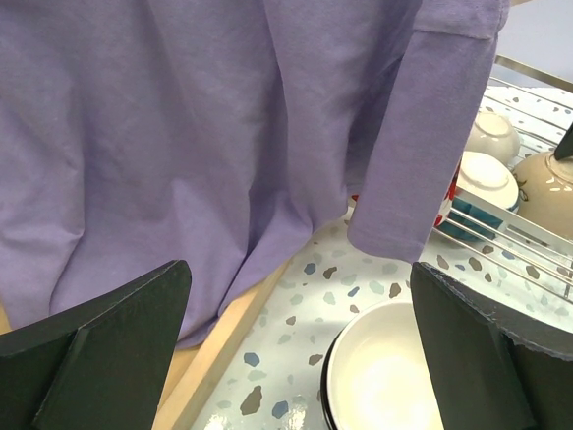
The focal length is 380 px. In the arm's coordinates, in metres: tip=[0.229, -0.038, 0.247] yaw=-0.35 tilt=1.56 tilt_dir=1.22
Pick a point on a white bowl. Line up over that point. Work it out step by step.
White bowl: at (380, 395)
Where the gripper would land: (282, 417)
Gap right in the picture ≈ 0.073 m
Gap up in the picture ≈ 0.004 m
Picture right, in the arm's axes = (cos(yaw), sin(yaw)) = (cos(-0.35), sin(-0.35)) = (0.939, -0.343)
Picture up, in the arm's axes = (-sin(yaw), cos(yaw)) = (0.343, 0.939)
Move = gap right · picture right + gap up · picture up = 0.073 · (0.939, -0.343) + 0.004 · (0.343, 0.939) = (0.070, -0.021) m
Goal = tip + move = (0.229, -0.038) + (0.070, -0.021) = (0.299, -0.059) m
Length of the move = √(0.070² + (-0.021)²) = 0.073 m
Already lined up (within 0.02 m)? 0.073 ≥ 0.02, so no
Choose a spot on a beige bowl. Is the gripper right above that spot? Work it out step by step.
Beige bowl: at (560, 191)
Where the gripper would land: (282, 417)
Gap right in the picture ≈ 0.299 m
Gap up in the picture ≈ 0.218 m
Picture right, in the arm's axes = (cos(yaw), sin(yaw)) = (cos(-0.35), sin(-0.35)) = (0.939, -0.343)
Picture up, in the arm's axes = (-sin(yaw), cos(yaw)) = (0.343, 0.939)
Move = gap right · picture right + gap up · picture up = 0.299 · (0.939, -0.343) + 0.218 · (0.343, 0.939) = (0.356, 0.102) m
Goal = tip + move = (0.229, -0.038) + (0.356, 0.102) = (0.585, 0.064) m
Length of the move = √(0.356² + 0.102²) = 0.370 m
Lined up (within 0.02 m)? 0.370 ≥ 0.02, so no
